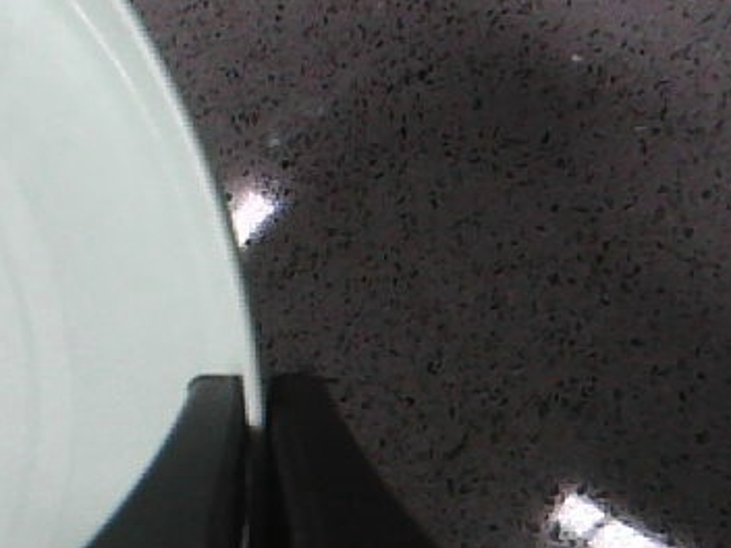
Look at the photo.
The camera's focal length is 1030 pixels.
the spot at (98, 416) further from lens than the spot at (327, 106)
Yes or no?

No

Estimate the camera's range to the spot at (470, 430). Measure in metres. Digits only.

0.272

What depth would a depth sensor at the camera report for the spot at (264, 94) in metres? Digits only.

0.299

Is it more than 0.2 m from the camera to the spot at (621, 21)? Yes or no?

Yes

